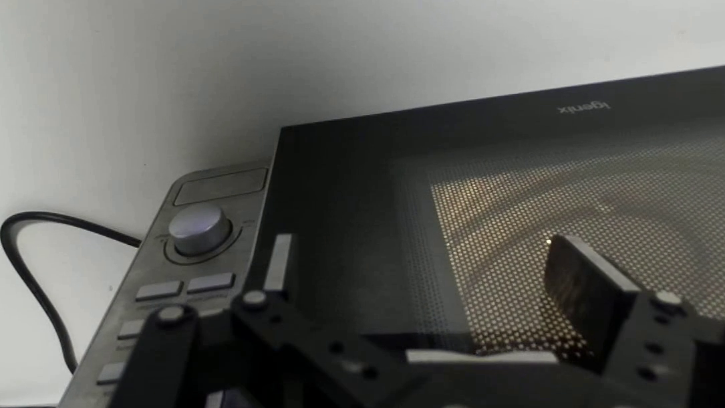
The surface at column 164, row 142 closer than the surface at column 421, row 298? Write 1 for yes and 0 for no.
Answer: 0
How far into the scene is the microwave door @ column 490, row 176, counting from the camera?
Answer: 0.233 m
From the camera's point of view, is the surface at column 366, row 31 or the surface at column 615, row 177 farther away?
Answer: the surface at column 366, row 31
what depth is the surface at column 356, row 361 at
Answer: 0.087 m
